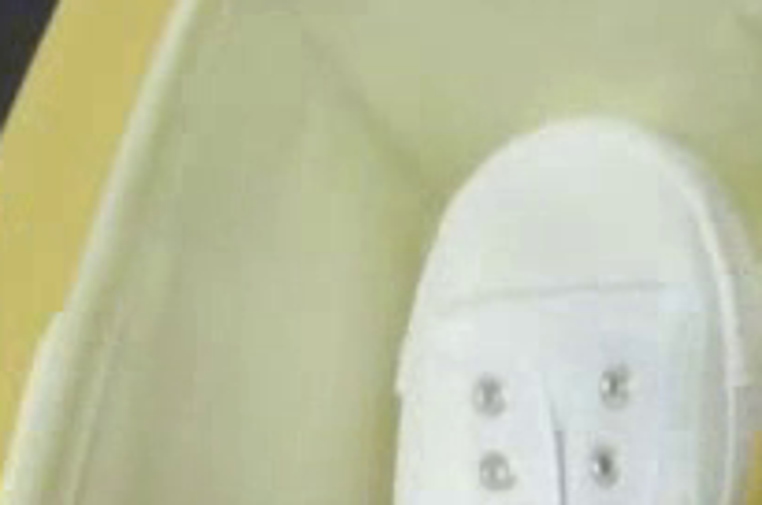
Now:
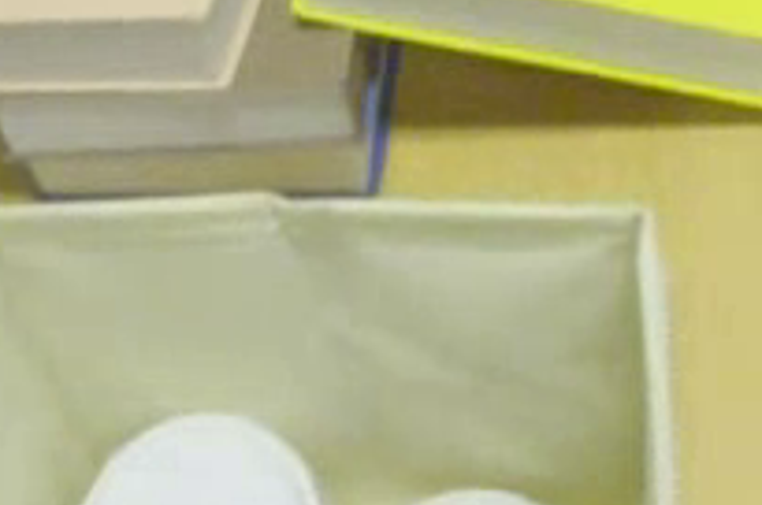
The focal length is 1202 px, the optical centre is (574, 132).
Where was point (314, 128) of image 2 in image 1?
out of view
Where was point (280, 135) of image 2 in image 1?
out of view
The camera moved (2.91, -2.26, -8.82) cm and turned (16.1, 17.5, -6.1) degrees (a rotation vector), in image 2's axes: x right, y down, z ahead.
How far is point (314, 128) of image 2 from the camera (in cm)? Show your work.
In image 1: out of view, so can't triangulate
Depth ≈ 48.8 cm
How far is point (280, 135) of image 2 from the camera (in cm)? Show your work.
In image 1: out of view, so can't triangulate
Depth ≈ 48.7 cm
